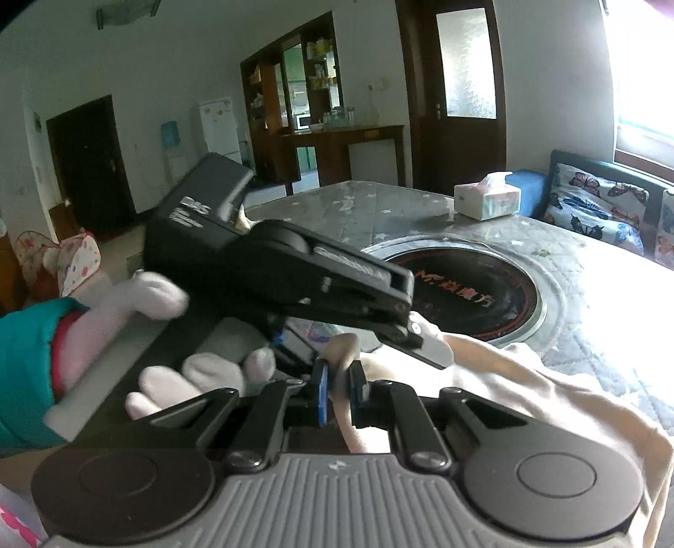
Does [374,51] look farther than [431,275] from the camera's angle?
Yes

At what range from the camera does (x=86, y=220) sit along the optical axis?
329.2 centimetres

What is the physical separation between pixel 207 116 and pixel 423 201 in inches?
153.75

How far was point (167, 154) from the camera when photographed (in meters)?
3.565

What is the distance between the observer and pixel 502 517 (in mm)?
37

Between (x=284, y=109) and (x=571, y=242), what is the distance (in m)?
4.395

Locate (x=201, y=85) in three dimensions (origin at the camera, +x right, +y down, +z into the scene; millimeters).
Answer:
(-1895, -2897, 3404)

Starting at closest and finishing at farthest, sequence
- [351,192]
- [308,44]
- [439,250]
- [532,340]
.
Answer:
[532,340], [439,250], [351,192], [308,44]

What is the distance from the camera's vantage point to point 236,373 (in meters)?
0.145

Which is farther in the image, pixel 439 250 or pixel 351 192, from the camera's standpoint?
pixel 351 192

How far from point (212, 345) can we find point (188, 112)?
4.620 m

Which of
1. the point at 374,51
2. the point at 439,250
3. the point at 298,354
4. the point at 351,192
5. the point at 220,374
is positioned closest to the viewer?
the point at 220,374

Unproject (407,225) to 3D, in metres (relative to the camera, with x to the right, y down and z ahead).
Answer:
(0.130, -0.123, 0.559)

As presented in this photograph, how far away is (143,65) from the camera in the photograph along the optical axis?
9.212 feet

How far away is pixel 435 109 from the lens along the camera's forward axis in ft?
7.354

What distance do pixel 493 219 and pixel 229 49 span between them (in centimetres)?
475.8

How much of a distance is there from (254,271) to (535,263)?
0.417 metres

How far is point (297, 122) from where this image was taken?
3.898 meters

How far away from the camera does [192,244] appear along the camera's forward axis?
0.141 m

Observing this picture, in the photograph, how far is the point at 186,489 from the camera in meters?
0.044

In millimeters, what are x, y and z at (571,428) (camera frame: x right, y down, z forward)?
(164, 95, 158)

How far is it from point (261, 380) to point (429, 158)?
2728 mm

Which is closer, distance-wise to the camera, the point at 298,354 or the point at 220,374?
the point at 220,374
